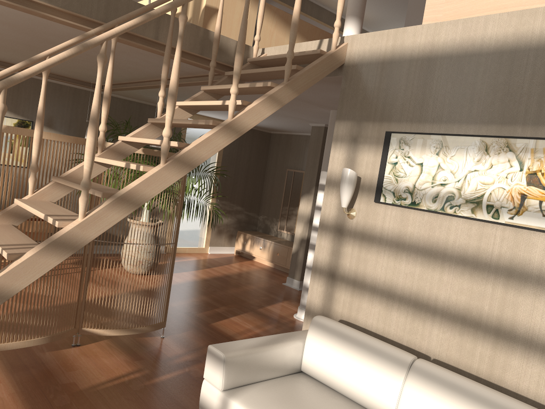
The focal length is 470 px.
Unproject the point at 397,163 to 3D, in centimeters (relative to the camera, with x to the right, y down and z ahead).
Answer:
(83, -27, 312)

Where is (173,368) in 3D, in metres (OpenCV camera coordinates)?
(-0.76, 1.26, 3.64)

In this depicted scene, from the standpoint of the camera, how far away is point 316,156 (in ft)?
22.2

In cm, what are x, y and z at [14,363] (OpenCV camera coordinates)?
(-182, 112, 332)

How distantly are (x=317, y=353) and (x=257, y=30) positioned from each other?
277 centimetres

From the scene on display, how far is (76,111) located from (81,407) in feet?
15.9

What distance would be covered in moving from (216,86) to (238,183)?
5167 millimetres

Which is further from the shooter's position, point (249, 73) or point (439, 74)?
point (249, 73)

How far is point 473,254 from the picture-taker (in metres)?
2.72

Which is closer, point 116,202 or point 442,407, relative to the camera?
point 442,407

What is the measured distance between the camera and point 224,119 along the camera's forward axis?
8.19 metres

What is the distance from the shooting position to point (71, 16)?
3.28m

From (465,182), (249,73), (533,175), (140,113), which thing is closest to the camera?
(533,175)

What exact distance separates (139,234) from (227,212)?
107 inches

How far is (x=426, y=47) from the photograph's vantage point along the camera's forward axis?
9.99 feet

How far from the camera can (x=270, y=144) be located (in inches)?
360

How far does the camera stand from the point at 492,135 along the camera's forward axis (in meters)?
2.69

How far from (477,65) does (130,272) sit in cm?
495

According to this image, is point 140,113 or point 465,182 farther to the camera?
point 140,113

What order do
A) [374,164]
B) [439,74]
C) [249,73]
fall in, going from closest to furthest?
[439,74] → [374,164] → [249,73]

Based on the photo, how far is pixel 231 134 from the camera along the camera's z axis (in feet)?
9.69

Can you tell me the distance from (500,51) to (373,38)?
939 mm

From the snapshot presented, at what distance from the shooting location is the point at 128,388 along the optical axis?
3219 mm
